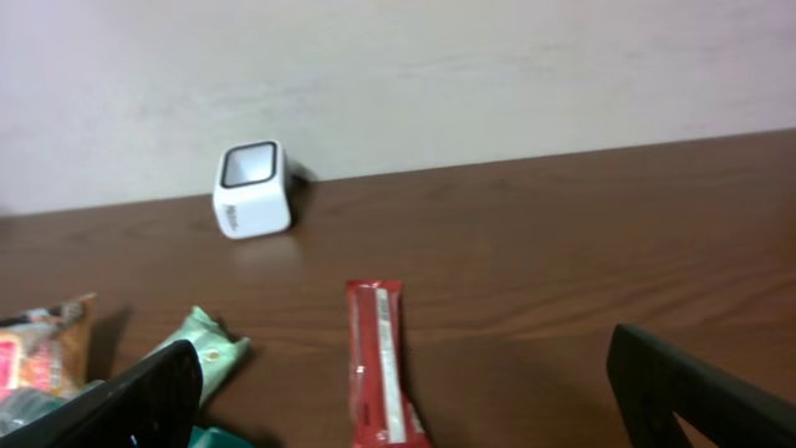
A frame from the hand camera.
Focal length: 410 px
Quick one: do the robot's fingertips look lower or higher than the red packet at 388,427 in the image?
Higher
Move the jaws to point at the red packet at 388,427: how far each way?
Left by 4 millimeters / down by 142 millimeters
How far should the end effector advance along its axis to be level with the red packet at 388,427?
Roughly 98 millimeters
